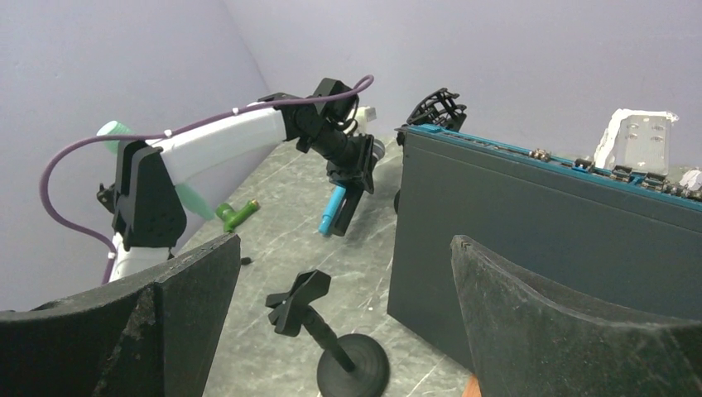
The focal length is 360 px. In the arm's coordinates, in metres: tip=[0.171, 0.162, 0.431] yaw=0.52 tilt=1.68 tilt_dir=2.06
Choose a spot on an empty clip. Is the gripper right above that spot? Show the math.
Empty clip: pixel (302, 302)
Where the gripper would land: below the image
Gap right in the image ≈ -0.120 m
Gap up in the image ≈ 0.108 m
Image right, in the arm's axes = (cos(yaw), sin(yaw)) = (cos(0.52), sin(0.52)) = (0.868, 0.497)
Image up, in the arm's axes = (-sin(yaw), cos(yaw)) = (-0.497, 0.868)
Move = gap right × image right + gap up × image up = -0.120 × (0.868, 0.497) + 0.108 × (-0.497, 0.868) = (-0.158, 0.034) m
Goal = tip + move = (0.171, 0.162) + (-0.158, 0.034) = (0.013, 0.196) m
Length of the move = √((-0.158)² + 0.034²) = 0.162 m
Lined up (within 0.02 m)? 0.162 ≥ 0.02, so no
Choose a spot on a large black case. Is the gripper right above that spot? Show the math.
Large black case: pixel (539, 224)
Where the gripper would land: below the image
Gap right in the image ≈ 0.132 m
Gap up in the image ≈ 0.141 m
Image right, in the arm's axes = (cos(yaw), sin(yaw)) = (cos(0.52), sin(0.52)) = (0.868, 0.497)
Image up, in the arm's axes = (-sin(yaw), cos(yaw)) = (-0.497, 0.868)
Move = gap right × image right + gap up × image up = 0.132 × (0.868, 0.497) + 0.141 × (-0.497, 0.868) = (0.044, 0.188) m
Goal = tip + move = (0.171, 0.162) + (0.044, 0.188) = (0.215, 0.350) m
Length of the move = √(0.044² + 0.188²) = 0.193 m
Lined up (within 0.02 m)? 0.193 ≥ 0.02, so no
